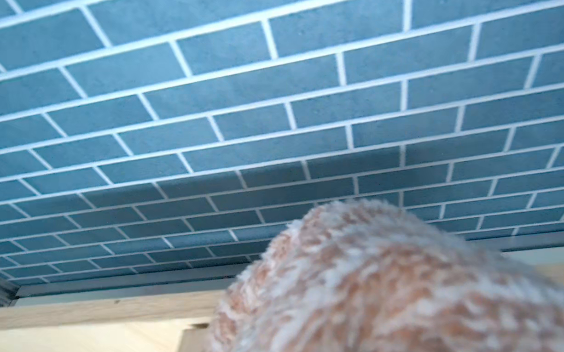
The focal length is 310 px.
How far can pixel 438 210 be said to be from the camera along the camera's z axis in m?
0.461

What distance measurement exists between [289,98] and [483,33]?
0.634 feet

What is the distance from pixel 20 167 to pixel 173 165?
0.683ft

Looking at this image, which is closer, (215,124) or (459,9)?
(459,9)

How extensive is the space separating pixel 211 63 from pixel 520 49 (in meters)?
0.303

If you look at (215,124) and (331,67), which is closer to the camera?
(331,67)

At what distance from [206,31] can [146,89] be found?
0.316 feet

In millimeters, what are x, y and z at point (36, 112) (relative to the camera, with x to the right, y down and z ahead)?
(-280, -66, 380)

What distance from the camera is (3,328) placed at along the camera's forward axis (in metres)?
0.153

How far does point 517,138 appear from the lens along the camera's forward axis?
36.3 centimetres

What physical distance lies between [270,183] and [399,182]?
0.180 m

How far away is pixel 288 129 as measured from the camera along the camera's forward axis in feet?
1.232

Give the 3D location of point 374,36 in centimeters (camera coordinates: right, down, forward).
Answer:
(8.7, -12.1, 29.4)

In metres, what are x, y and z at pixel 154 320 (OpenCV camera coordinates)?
(-0.055, 0.059, 0.134)

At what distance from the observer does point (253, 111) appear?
1.186 ft

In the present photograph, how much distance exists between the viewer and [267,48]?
0.312m

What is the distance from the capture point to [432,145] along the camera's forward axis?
14.82 inches

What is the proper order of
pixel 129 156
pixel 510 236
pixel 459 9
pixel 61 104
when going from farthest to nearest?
pixel 510 236
pixel 129 156
pixel 61 104
pixel 459 9

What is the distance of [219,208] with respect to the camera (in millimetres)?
484

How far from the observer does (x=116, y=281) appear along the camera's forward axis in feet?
2.078

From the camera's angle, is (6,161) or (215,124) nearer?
(215,124)

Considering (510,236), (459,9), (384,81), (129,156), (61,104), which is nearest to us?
(459,9)

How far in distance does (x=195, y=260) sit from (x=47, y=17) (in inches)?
15.88
